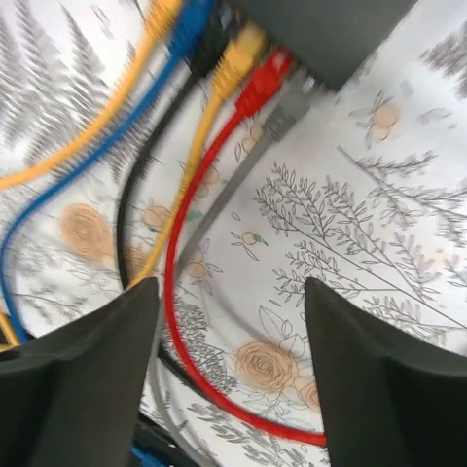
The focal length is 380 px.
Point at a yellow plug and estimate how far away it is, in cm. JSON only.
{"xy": [245, 51], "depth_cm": 16.9}
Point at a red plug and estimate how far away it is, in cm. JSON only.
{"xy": [265, 83], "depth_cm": 17.0}
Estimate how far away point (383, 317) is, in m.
0.21
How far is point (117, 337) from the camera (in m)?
0.10
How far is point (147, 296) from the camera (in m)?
0.14
